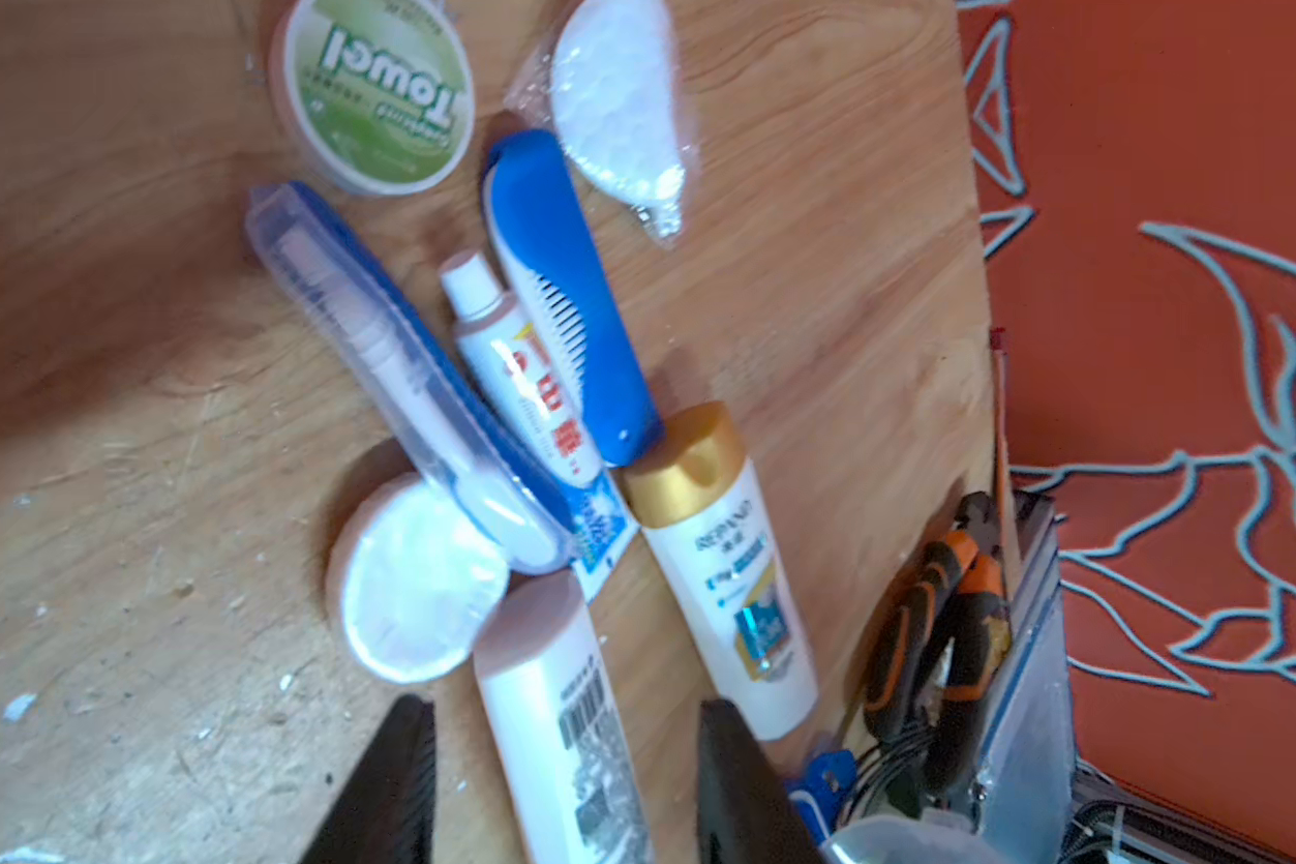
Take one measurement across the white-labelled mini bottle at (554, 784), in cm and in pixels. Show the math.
True size ≈ 3.4 cm
Edges: (511, 797), (631, 763)
Size in the image = √((631 - 511)² + (797 - 763)²) = 125 px
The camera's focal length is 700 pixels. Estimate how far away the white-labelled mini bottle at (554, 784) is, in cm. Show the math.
Depth = focal length · true size / size in the image = 700 · 3.4 / 125 = 19.0 cm
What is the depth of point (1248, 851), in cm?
54.0
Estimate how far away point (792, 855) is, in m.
0.068
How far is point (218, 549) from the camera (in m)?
0.144
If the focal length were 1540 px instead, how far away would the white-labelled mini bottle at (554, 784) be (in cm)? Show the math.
Depth = focal length · true size / size in the image = 1540 · 3.4 / 125 = 41.9 cm
